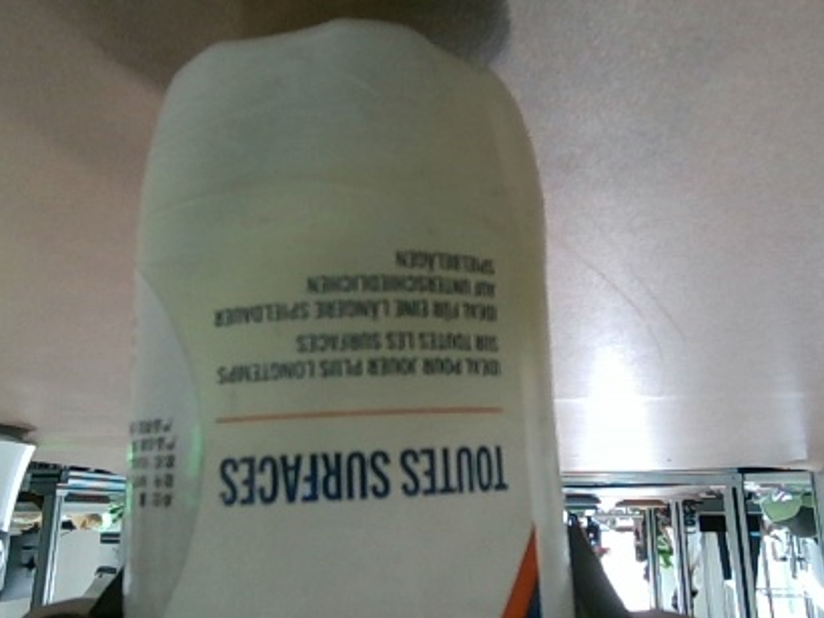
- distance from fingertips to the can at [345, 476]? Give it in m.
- Close to 0.069 metres.
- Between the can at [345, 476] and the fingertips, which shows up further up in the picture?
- The can at [345, 476] is further up in the picture.
